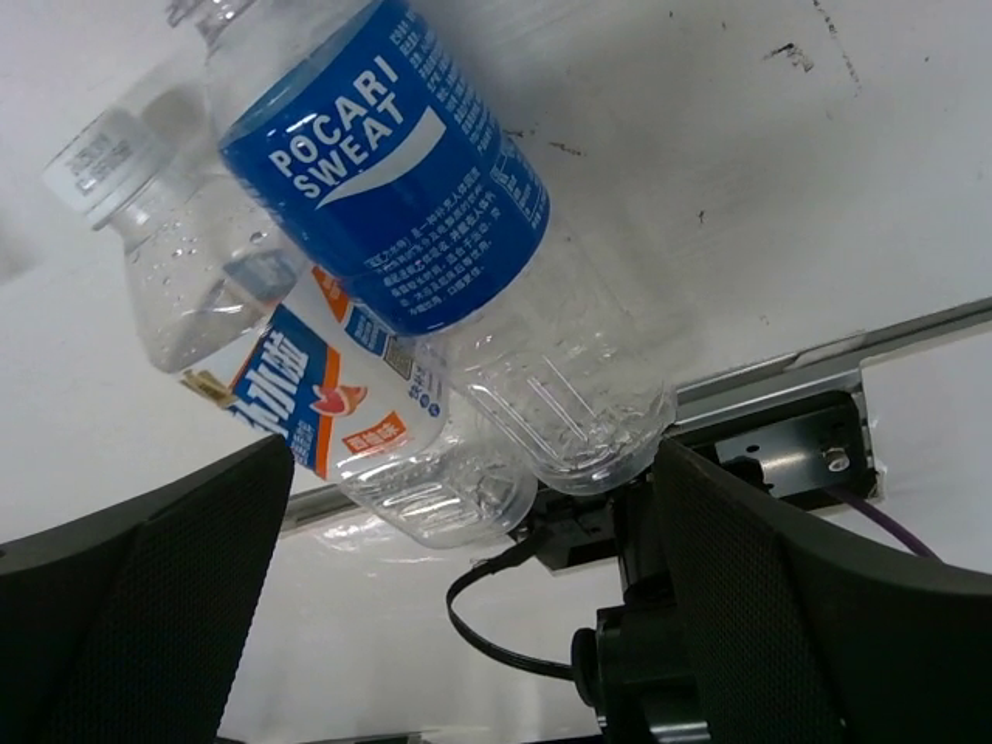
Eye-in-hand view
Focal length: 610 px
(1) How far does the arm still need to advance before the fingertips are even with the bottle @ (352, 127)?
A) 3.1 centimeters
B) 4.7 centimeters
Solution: B
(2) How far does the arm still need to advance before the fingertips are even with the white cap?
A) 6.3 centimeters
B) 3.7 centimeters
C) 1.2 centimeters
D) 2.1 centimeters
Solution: A
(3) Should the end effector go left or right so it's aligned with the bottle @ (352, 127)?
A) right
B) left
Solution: B
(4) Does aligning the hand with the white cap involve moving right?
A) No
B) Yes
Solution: A
